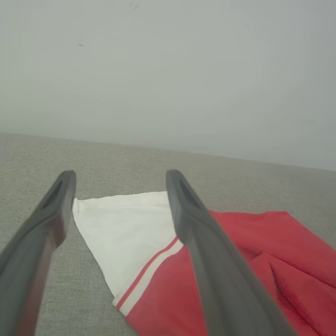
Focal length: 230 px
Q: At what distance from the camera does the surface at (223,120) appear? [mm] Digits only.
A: 657
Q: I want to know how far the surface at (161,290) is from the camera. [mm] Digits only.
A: 203
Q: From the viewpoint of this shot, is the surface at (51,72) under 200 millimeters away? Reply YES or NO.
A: NO.
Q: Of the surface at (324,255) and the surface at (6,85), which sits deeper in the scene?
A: surface at (6,85)
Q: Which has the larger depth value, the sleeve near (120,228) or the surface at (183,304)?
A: sleeve near (120,228)
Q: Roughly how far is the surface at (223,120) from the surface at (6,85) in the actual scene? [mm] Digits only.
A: 570
